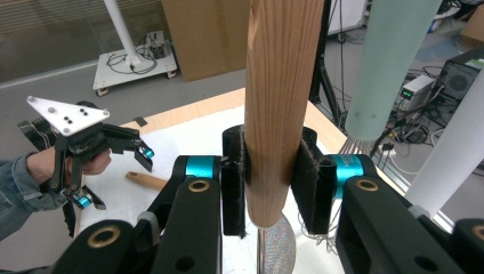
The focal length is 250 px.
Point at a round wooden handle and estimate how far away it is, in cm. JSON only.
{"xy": [276, 103], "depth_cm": 7.6}
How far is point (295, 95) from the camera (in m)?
0.076
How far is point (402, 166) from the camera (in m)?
1.264
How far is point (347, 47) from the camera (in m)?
2.245
